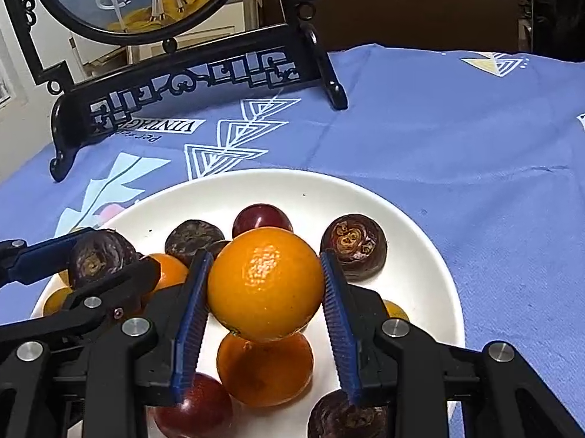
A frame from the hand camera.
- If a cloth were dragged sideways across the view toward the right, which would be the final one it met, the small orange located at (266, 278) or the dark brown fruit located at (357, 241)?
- the dark brown fruit
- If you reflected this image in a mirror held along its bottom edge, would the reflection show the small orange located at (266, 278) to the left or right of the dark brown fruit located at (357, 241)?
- left
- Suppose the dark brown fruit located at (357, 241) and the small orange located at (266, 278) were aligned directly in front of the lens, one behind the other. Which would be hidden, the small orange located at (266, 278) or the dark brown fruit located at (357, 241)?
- the dark brown fruit
